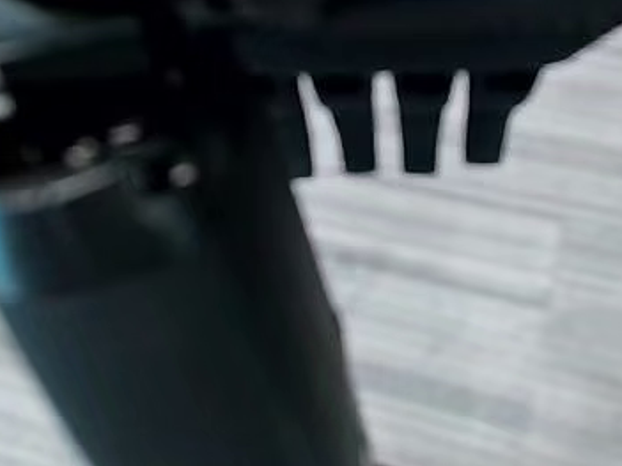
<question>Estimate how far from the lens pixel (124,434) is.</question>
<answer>It's roughly 9 centimeters from the lens.</answer>
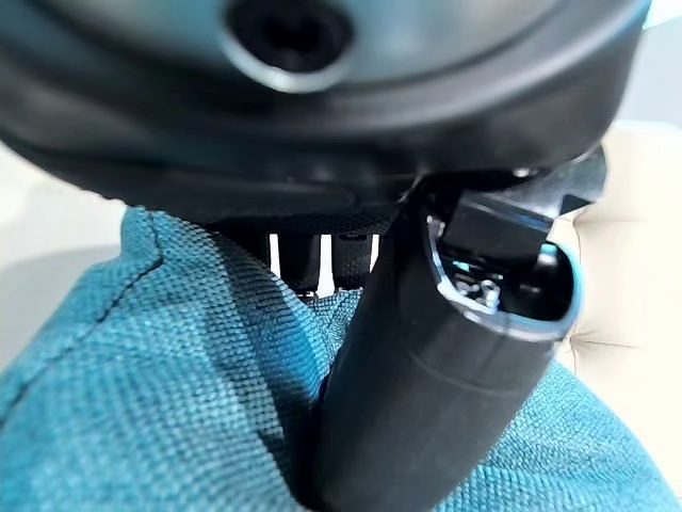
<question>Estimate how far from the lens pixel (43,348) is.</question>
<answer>It's roughly 7 centimeters from the lens.</answer>
